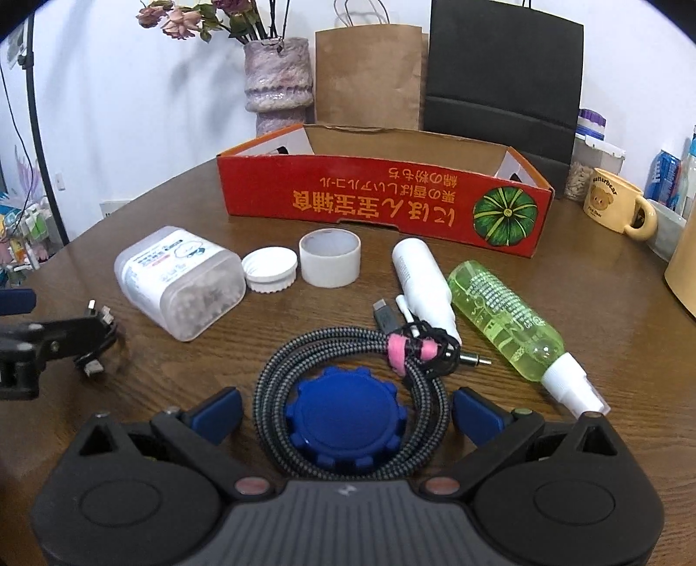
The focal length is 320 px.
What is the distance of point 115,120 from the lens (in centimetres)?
70.0

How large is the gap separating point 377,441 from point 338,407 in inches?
0.90

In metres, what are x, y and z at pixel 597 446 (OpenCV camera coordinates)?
(0.070, 0.038, 0.066)

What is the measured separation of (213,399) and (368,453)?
0.208 feet

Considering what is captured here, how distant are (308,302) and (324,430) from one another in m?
0.107

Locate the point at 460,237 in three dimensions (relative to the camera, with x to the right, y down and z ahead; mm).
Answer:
(103, -72, 283)

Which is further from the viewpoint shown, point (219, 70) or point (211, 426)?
point (219, 70)

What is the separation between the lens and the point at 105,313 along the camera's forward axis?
0.615 ft

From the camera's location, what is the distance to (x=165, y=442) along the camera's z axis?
0.073 m

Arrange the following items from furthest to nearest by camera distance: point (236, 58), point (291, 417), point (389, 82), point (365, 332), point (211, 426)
point (236, 58) → point (389, 82) → point (365, 332) → point (291, 417) → point (211, 426)

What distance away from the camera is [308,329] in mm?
198

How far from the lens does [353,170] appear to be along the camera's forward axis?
26.6 cm

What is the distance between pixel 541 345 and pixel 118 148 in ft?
4.012

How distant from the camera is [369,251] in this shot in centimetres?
27.0

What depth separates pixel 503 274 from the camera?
252 mm

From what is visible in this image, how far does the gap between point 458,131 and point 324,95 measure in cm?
26.9

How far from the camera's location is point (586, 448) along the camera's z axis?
0.229 ft

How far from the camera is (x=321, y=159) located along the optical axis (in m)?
0.266

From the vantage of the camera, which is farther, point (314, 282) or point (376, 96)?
point (376, 96)

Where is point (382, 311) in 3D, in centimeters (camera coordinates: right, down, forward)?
(2.0, -0.2, 19.4)

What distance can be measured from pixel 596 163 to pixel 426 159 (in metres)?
0.307

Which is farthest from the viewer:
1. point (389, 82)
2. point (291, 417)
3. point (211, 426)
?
point (389, 82)
